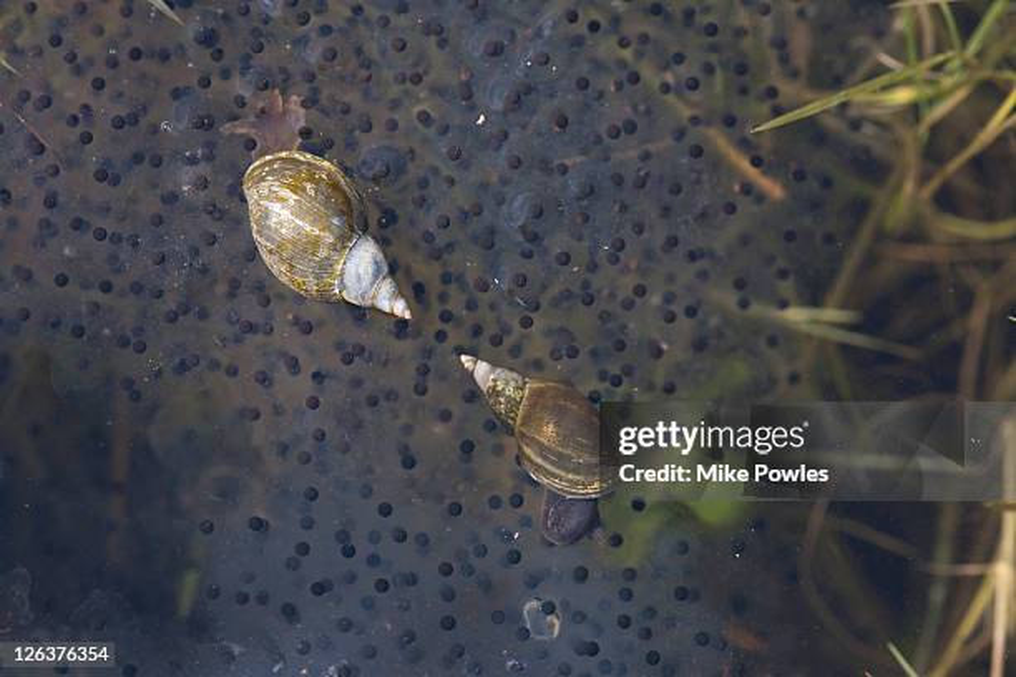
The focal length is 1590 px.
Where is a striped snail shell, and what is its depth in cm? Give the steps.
Position in the image: (311, 216)
Edge pixels: (253, 116), (407, 319)
Apparent span = sqrt((407 - 253)**2 + (319 - 116)**2) = 255 px
Physical span ~ 4.8 cm
Distance = focal length * physical span / apparent span = 1590 * 4.8 / 255 = 29.9 cm
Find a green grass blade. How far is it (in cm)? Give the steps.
Position in the image: (854, 92)
Edge pixels: (752, 131), (955, 53)
Apparent span = sqrt((955 - 752)**2 + (131 - 53)**2) = 217 px
Physical span ~ 4.2 cm
Distance = focal length * physical span / apparent span = 1590 * 4.2 / 217 = 30.8 cm
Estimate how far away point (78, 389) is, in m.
0.310
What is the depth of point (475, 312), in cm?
30.8
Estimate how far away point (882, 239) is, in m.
0.307
